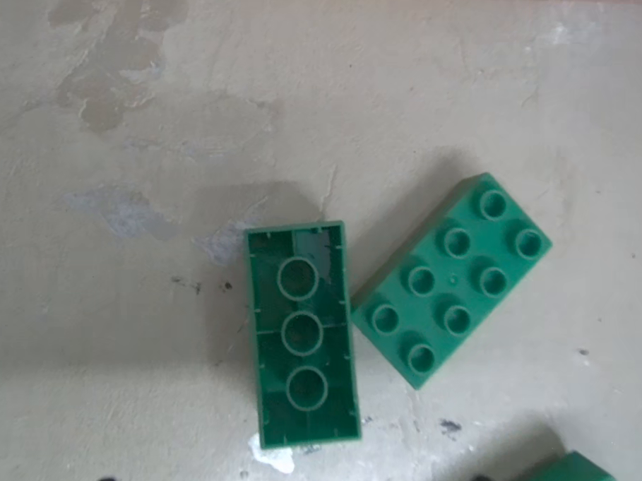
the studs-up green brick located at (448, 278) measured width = 3.4 centimeters
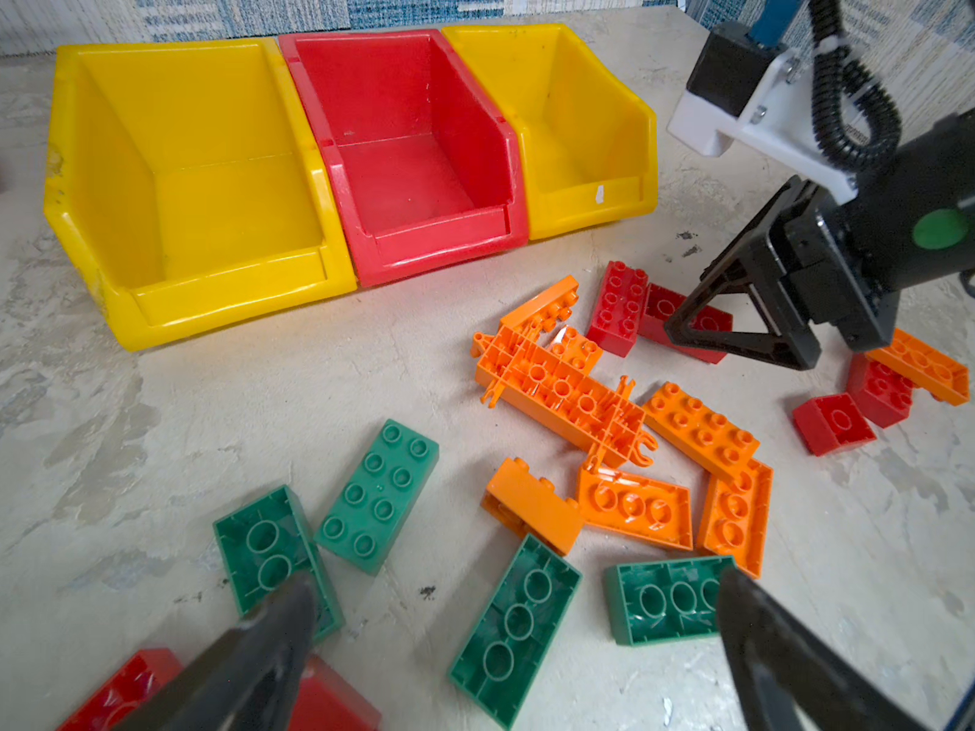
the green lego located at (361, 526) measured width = 3.2 centimeters
